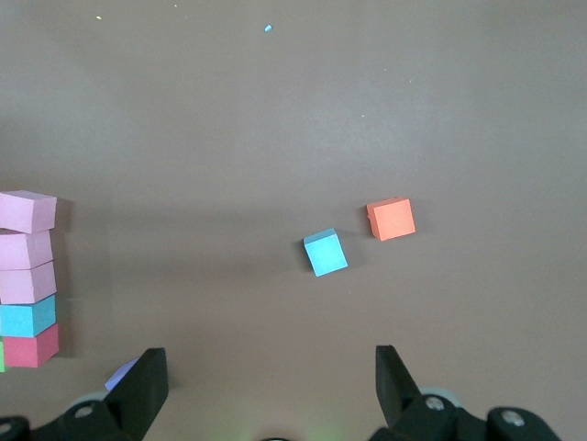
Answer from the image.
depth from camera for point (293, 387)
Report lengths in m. 0.714 m
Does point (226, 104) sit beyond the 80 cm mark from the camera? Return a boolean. False
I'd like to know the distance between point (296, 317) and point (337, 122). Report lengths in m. 0.373 m
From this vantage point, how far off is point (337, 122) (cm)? 62.9 cm
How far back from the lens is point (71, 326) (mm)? 695 mm
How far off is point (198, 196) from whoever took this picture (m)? 0.651 m
